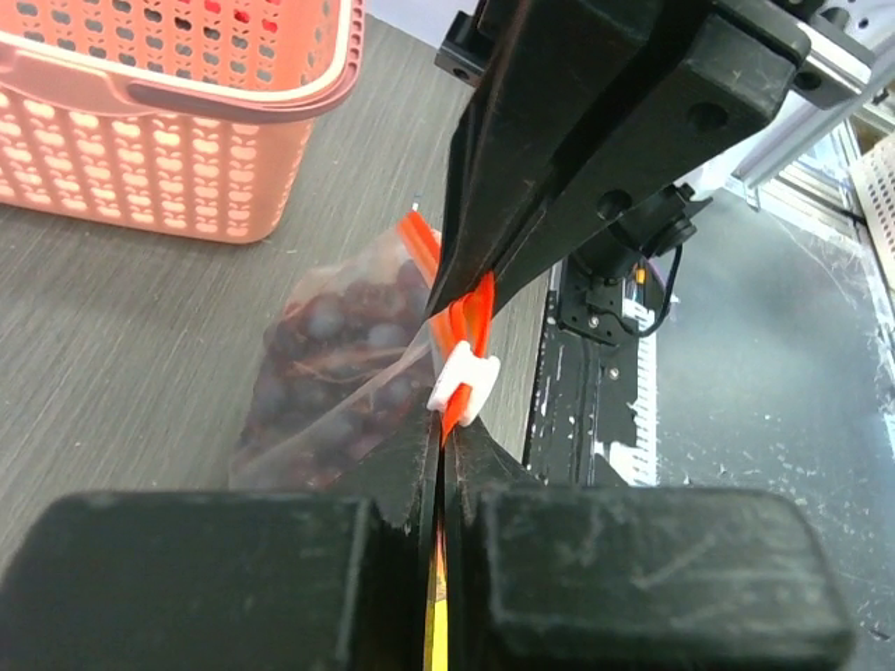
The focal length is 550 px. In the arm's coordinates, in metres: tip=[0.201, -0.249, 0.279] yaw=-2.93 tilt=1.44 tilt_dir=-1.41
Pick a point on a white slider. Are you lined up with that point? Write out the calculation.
White slider: at (464, 369)
Where the gripper would land if lowered straight down: (439, 400)
Offset right in the picture ≈ -0.003 m
Offset up in the picture ≈ -0.003 m
Picture right, in the arm's axes = (cos(yaw), sin(yaw)) = (cos(-2.93), sin(-2.93)) = (-0.978, -0.210)
Picture up, in the arm's axes = (-sin(yaw), cos(yaw)) = (0.210, -0.978)
Move = offset right * picture right + offset up * picture up = -0.003 * (-0.978, -0.210) + (-0.003) * (0.210, -0.978) = (0.002, 0.004) m
Target = tip + move = (0.201, -0.249) + (0.002, 0.004) = (0.203, -0.245) m
Distance to move = sqrt(0.002^2 + 0.004^2) = 0.004 m
Lined up (within 0.02 m)? 0.004 < 0.02, so yes
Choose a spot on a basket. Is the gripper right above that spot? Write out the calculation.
Basket: at (157, 115)
Where the gripper would land if lowered straight down: (439, 400)
Offset right in the picture ≈ -0.135 m
Offset up in the picture ≈ 0.208 m
Picture right, in the arm's axes = (cos(yaw), sin(yaw)) = (cos(-2.93), sin(-2.93)) = (-0.978, -0.210)
Picture up, in the arm's axes = (-sin(yaw), cos(yaw)) = (0.210, -0.978)
Move = offset right * picture right + offset up * picture up = -0.135 * (-0.978, -0.210) + 0.208 * (0.210, -0.978) = (0.176, -0.175) m
Target = tip + move = (0.201, -0.249) + (0.176, -0.175) = (0.377, -0.424) m
Distance to move = sqrt(0.176^2 + (-0.175)^2) = 0.248 m
Lined up (within 0.02 m)? 0.248 >= 0.02, so no
